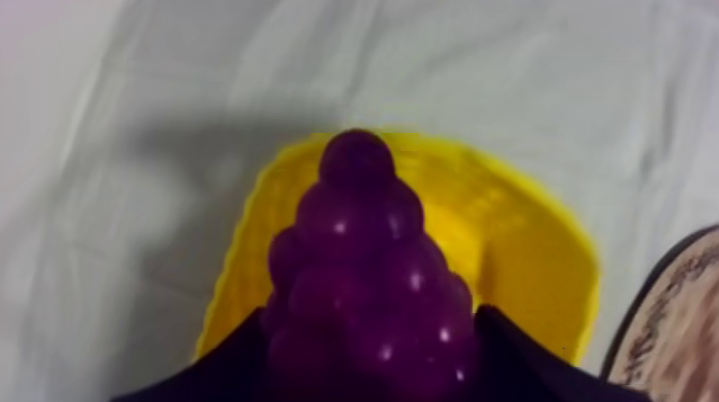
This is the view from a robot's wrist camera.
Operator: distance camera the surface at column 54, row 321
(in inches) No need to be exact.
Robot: 13
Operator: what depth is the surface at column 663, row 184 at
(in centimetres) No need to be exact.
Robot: 32
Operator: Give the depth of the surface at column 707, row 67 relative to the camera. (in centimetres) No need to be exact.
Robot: 34
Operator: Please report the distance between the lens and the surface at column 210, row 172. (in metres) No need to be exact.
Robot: 0.35
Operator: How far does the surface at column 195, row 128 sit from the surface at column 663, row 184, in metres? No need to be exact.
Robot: 0.42
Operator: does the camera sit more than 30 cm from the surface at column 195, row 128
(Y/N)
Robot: Y
